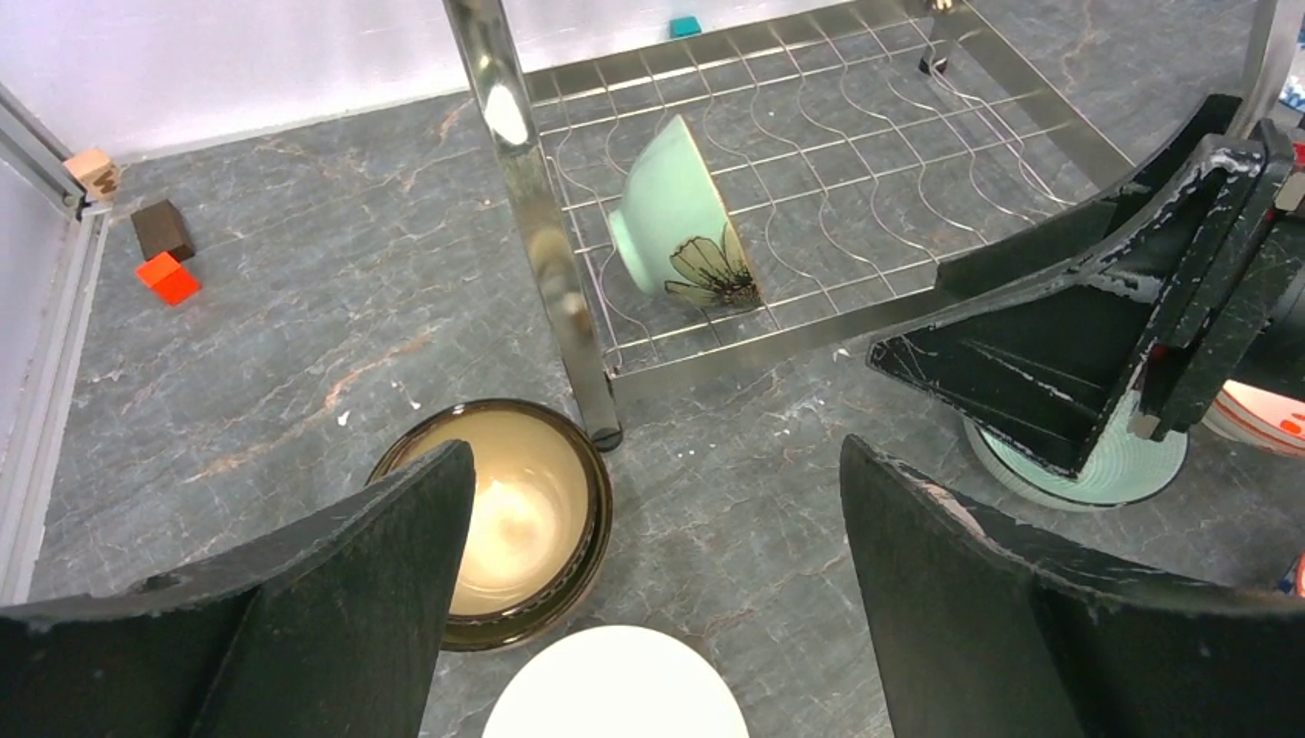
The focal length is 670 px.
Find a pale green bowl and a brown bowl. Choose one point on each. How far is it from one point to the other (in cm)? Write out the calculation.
Pale green bowl: pixel (668, 223), depth: about 34.6 cm
Brown bowl: pixel (540, 514), depth: about 36.5 cm
Gap in the image plane: about 17.0 cm
Depth gap = 36.5 - 34.6 = 1.9 cm
Total distance = sqrt(gap in the image plane^2 + depth gap^2) = sqrt(17.0^2 + 1.9^2) = 17.1 cm
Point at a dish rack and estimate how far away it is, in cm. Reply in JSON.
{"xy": [894, 145], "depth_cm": 54.7}
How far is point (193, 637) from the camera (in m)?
0.059
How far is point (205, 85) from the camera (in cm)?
57.6
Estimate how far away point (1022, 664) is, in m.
0.073
